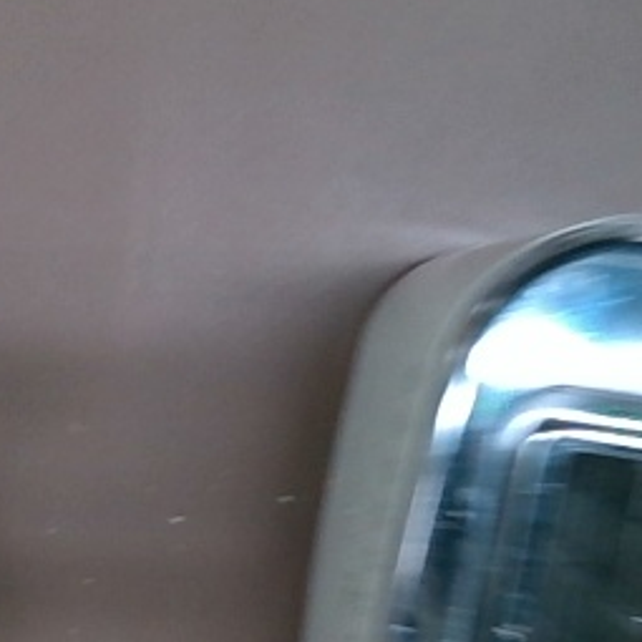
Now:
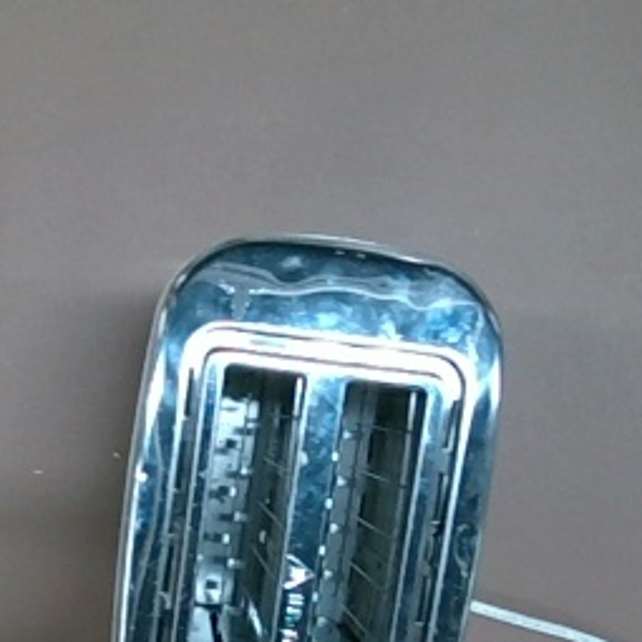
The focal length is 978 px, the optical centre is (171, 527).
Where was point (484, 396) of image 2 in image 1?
out of view
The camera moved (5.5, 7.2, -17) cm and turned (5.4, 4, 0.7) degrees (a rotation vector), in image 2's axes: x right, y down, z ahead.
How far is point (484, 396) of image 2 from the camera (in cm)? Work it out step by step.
Same point in image 1: out of view, so can't triangulate
Depth by eye ≈ 41.6 cm
